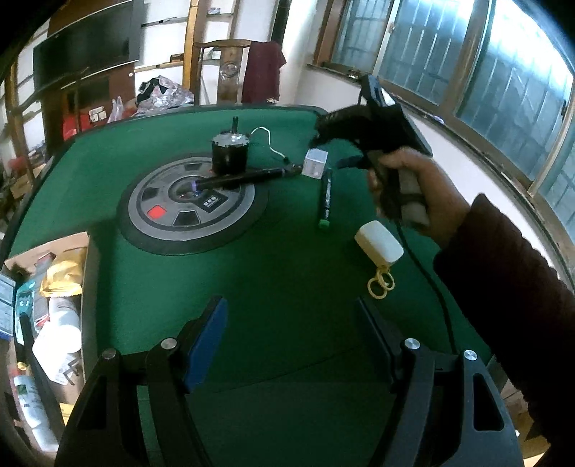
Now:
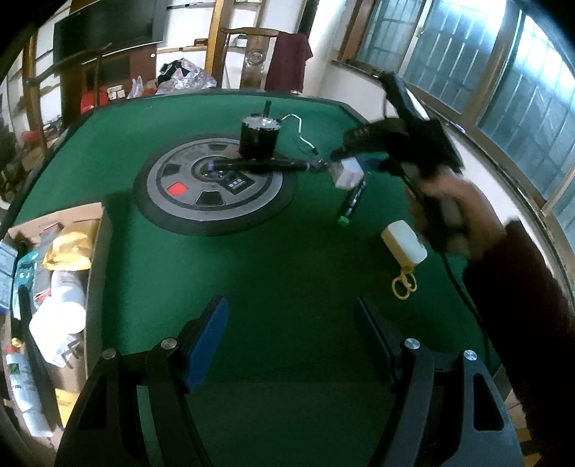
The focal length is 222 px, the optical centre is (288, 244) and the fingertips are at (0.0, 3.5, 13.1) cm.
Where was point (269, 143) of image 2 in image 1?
[241, 158]
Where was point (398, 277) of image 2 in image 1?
[374, 277]
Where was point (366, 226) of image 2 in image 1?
[339, 229]
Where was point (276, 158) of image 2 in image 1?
[249, 172]
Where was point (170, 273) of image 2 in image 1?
[155, 292]
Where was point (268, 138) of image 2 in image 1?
[238, 154]
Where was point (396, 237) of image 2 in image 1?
[369, 237]
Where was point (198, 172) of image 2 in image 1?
[175, 194]
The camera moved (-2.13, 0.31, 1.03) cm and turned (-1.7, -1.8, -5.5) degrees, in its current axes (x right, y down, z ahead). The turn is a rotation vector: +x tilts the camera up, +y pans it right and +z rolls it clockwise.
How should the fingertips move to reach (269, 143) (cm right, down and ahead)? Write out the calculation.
Match in image 1: (241, 158)
Lens distortion: too large to triangulate
Depth: about 29.4 cm
Right of the camera: about -2.7 cm
Down from the camera: about -14.5 cm
Offset = (right, down, depth) - fingertips = (-2.7, -14.5, 29.4) - (0.0, 3.5, 13.1) = (-2.7, -18.0, 16.3) cm
Between the fingers? no
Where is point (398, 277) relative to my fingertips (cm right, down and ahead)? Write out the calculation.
Match in image 1: (374, 277)
Lens distortion: too large to triangulate
Depth: about 23.0 cm
Right of the camera: about 12.6 cm
Down from the camera: about 3.7 cm
Offset = (right, down, depth) - fingertips = (12.6, 3.7, 23.0) - (0.0, 3.5, 13.1) = (12.6, 0.2, 9.9) cm
Between the fingers? no
